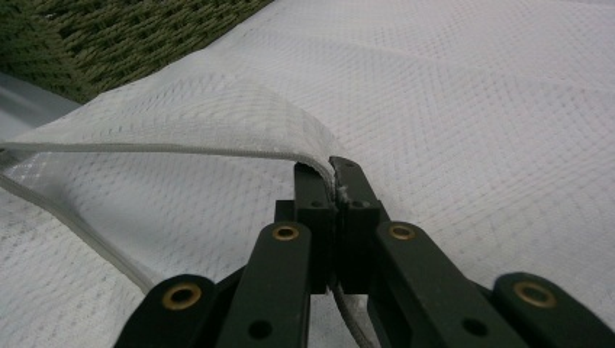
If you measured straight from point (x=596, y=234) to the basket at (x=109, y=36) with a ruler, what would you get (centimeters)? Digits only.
30.5
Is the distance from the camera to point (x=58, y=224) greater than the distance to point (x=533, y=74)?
No
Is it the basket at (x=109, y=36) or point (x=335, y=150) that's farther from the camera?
basket at (x=109, y=36)
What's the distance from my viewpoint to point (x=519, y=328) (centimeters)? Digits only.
5.2
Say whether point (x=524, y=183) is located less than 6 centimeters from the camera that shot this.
No
